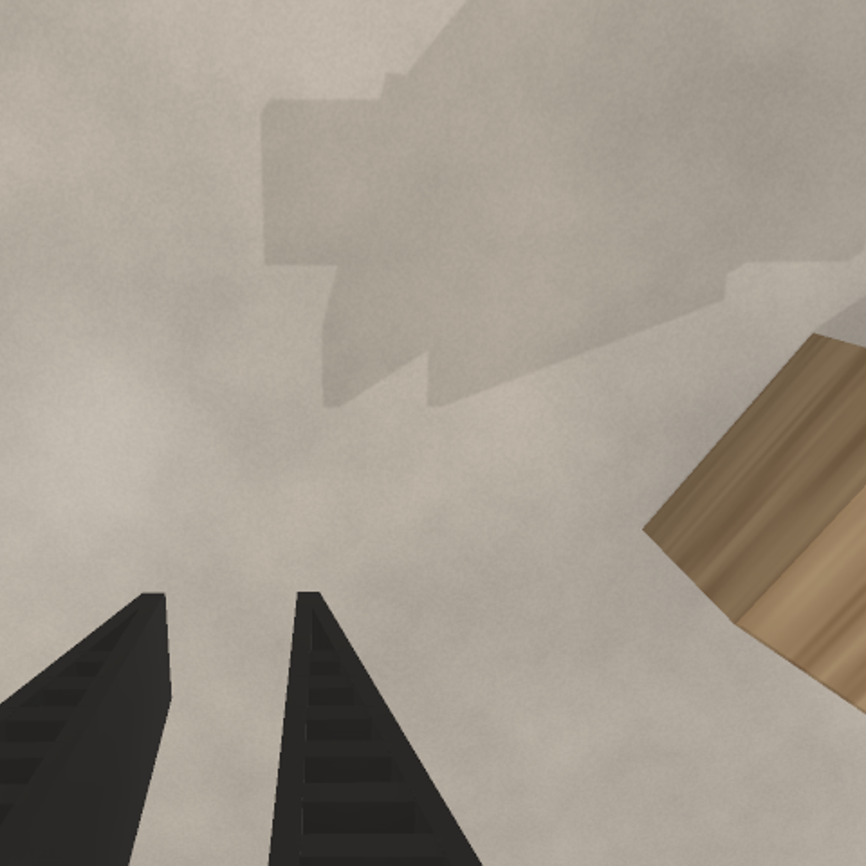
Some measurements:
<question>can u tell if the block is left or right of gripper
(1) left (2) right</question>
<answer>2</answer>
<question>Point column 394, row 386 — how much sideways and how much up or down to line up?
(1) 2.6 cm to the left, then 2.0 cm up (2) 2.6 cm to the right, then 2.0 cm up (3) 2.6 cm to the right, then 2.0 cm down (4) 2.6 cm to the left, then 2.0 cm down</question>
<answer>2</answer>
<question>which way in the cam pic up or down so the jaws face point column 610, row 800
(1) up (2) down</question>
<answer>2</answer>
